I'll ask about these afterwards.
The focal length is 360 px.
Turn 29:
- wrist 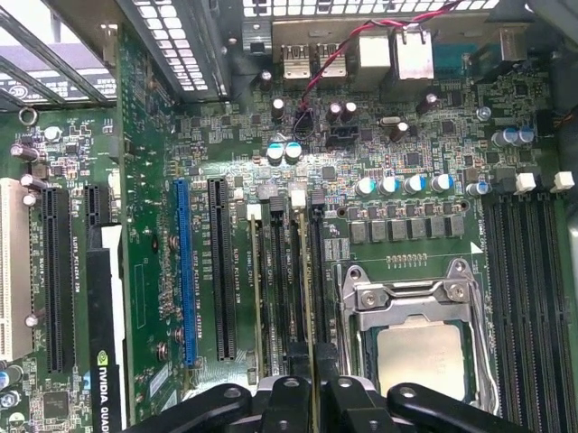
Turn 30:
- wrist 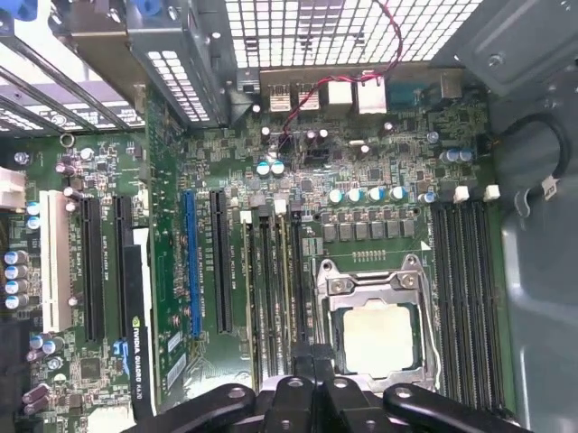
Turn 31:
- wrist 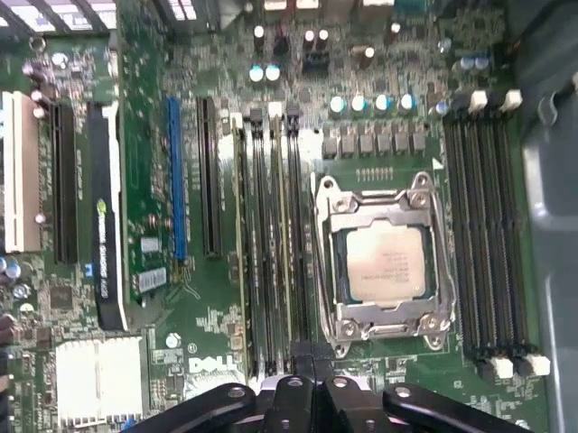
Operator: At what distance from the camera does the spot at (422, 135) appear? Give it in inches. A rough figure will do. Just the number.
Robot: 8
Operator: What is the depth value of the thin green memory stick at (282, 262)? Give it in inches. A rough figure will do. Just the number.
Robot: 8
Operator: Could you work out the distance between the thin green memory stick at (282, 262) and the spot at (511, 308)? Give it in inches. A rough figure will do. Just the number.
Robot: 5
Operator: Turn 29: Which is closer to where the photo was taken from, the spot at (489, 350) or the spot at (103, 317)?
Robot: spot at (103, 317)
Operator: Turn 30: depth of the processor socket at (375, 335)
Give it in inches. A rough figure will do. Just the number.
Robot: 9
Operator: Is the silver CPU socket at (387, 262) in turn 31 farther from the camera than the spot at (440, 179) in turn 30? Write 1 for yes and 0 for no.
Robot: 0
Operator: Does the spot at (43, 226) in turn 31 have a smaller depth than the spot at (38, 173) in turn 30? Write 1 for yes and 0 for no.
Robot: 1
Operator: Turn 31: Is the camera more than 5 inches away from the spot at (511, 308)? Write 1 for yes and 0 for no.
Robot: 1
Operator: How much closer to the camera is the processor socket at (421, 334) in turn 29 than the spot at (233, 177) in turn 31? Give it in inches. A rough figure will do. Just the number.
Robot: 1
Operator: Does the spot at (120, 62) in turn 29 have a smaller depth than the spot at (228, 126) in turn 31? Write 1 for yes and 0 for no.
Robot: 1
